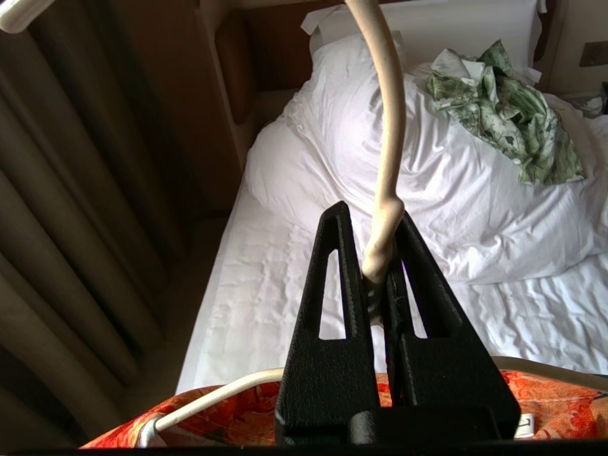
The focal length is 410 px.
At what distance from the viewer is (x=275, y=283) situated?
1049 millimetres

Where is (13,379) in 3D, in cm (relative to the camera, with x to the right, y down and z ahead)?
(-100.1, 52.5, 144.5)

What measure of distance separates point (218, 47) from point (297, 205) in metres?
0.628

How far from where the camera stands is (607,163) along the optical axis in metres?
0.994

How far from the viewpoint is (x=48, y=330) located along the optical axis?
50.78 inches

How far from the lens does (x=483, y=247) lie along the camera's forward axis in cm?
90.4

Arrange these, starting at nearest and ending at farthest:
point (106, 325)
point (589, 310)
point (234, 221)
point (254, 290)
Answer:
point (589, 310)
point (254, 290)
point (234, 221)
point (106, 325)

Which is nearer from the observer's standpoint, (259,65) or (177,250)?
(259,65)

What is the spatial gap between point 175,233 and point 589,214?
1.653 metres

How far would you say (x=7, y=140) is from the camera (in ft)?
4.471

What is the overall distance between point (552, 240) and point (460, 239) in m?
0.199

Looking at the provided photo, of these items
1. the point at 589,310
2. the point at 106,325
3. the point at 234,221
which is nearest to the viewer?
the point at 589,310

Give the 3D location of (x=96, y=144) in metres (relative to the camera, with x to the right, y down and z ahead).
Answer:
(-0.864, -0.347, 1.750)

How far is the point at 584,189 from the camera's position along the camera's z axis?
2.864 feet

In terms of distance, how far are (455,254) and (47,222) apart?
1.352 meters

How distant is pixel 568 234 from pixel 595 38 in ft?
3.792

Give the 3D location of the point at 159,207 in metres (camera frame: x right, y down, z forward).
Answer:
(-0.652, -0.091, 1.878)

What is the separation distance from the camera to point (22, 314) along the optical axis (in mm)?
1244

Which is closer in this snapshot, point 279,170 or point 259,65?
point 279,170

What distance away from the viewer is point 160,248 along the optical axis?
76.43 inches

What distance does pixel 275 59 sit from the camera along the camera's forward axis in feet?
5.312

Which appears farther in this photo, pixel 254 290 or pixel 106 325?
pixel 106 325

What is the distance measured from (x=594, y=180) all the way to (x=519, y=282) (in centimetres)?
28.8
